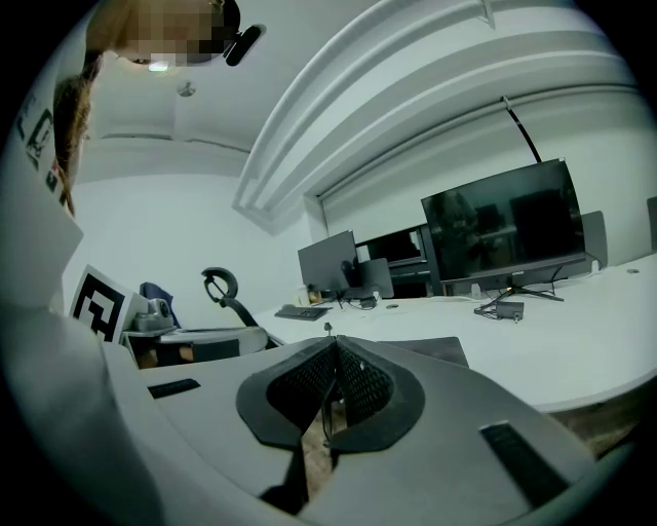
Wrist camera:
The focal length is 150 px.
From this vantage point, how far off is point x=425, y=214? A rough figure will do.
0.55 meters
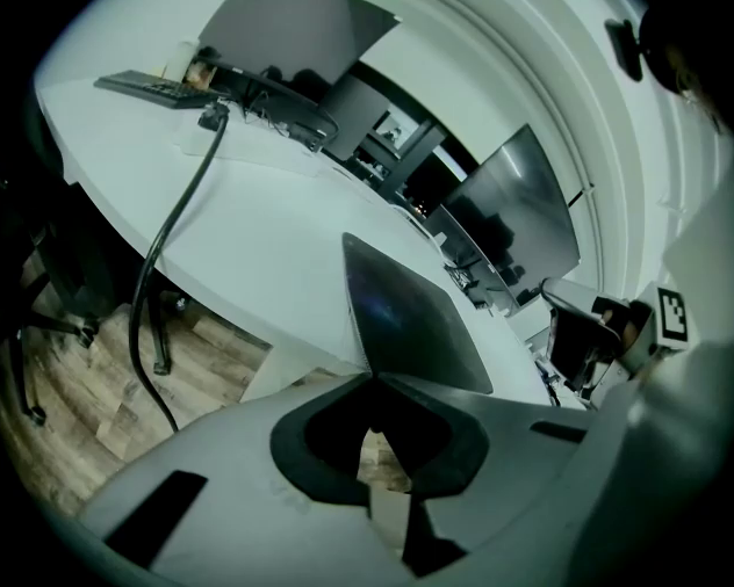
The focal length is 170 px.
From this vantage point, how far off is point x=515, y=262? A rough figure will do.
0.50 meters
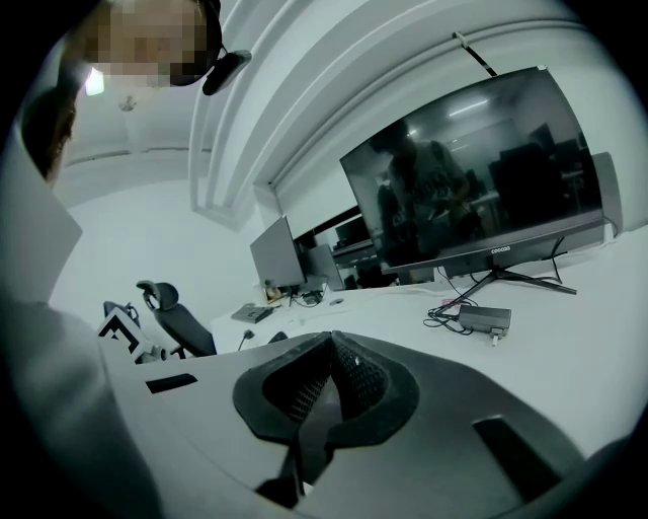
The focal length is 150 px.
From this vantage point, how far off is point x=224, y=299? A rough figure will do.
1.53 meters
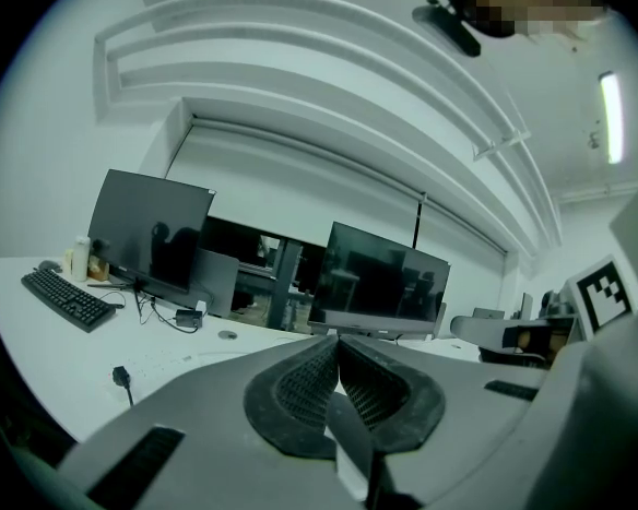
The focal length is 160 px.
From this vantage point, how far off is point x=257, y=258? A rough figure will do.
0.96 meters
